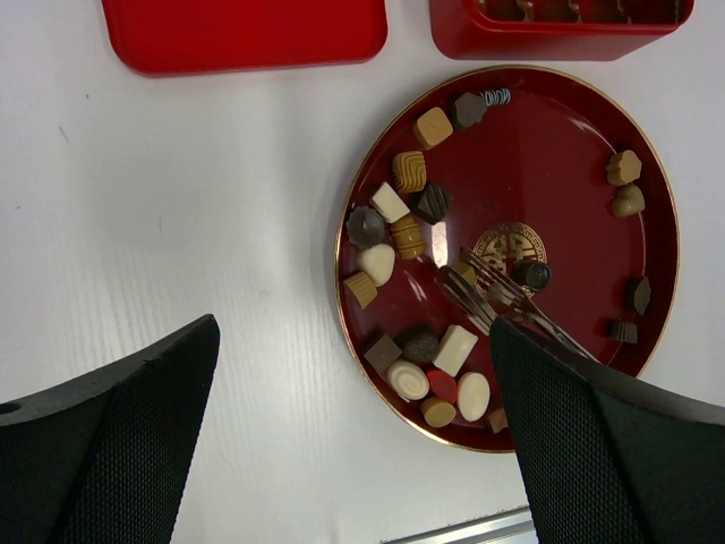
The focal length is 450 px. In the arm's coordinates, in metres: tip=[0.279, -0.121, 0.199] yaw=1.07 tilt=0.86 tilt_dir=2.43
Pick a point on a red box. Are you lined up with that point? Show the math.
Red box: pixel (465, 34)
Spot straight below the gripper: (297, 289)
Offset right in the picture ≈ 0.113 m
Offset up in the picture ≈ 0.179 m
Picture right, in the arm's axes = (cos(yaw), sin(yaw)) = (cos(1.07), sin(1.07)) = (0.480, 0.877)
Picture up, in the arm's axes = (-sin(yaw), cos(yaw)) = (-0.877, 0.480)
Move = offset right × picture right + offset up × picture up = 0.113 × (0.480, 0.877) + 0.179 × (-0.877, 0.480) = (-0.103, 0.185) m
Goal = tip + move = (0.279, -0.121) + (-0.103, 0.185) = (0.176, 0.064) m
Length of the move = √((-0.103)² + 0.185²) = 0.212 m
Lined up (within 0.02 m)? 0.212 ≥ 0.02, so no
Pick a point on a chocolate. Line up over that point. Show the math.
Chocolate: pixel (432, 203)
Spot straight below the gripper: (297, 289)
Offset right in the picture ≈ 0.097 m
Offset up in the picture ≈ 0.064 m
Picture right, in the arm's axes = (cos(yaw), sin(yaw)) = (cos(1.07), sin(1.07)) = (0.480, 0.877)
Picture up, in the arm's axes = (-sin(yaw), cos(yaw)) = (-0.877, 0.480)
Move = offset right × picture right + offset up × picture up = 0.097 × (0.480, 0.877) + 0.064 × (-0.877, 0.480) = (-0.010, 0.116) m
Goal = tip + move = (0.279, -0.121) + (-0.010, 0.116) = (0.269, -0.005) m
Length of the move = √((-0.010)² + 0.116²) = 0.116 m
Lined up to begin with (within 0.02 m)? 0.116 ≥ 0.02, so no
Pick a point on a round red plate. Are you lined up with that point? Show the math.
Round red plate: pixel (525, 178)
Spot straight below the gripper: (297, 289)
Offset right in the picture ≈ 0.184 m
Offset up in the picture ≈ 0.088 m
Picture right, in the arm's axes = (cos(yaw), sin(yaw)) = (cos(1.07), sin(1.07)) = (0.480, 0.877)
Picture up, in the arm's axes = (-sin(yaw), cos(yaw)) = (-0.877, 0.480)
Move = offset right × picture right + offset up × picture up = 0.184 × (0.480, 0.877) + 0.088 × (-0.877, 0.480) = (0.011, 0.204) m
Goal = tip + move = (0.279, -0.121) + (0.011, 0.204) = (0.290, 0.083) m
Length of the move = √(0.011² + 0.204²) = 0.204 m
Lined up (within 0.02 m)? 0.204 ≥ 0.02, so no
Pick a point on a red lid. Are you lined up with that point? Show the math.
Red lid: pixel (160, 36)
Spot straight below the gripper: (297, 289)
Offset right in the picture ≈ -0.091 m
Offset up in the picture ≈ 0.170 m
Picture right, in the arm's axes = (cos(yaw), sin(yaw)) = (cos(1.07), sin(1.07)) = (0.480, 0.877)
Picture up, in the arm's axes = (-sin(yaw), cos(yaw)) = (-0.877, 0.480)
Move = offset right × picture right + offset up × picture up = -0.091 × (0.480, 0.877) + 0.170 × (-0.877, 0.480) = (-0.193, 0.002) m
Goal = tip + move = (0.279, -0.121) + (-0.193, 0.002) = (0.086, -0.119) m
Length of the move = √((-0.193)² + 0.002²) = 0.193 m
Lined up (within 0.02 m)? 0.193 ≥ 0.02, so no
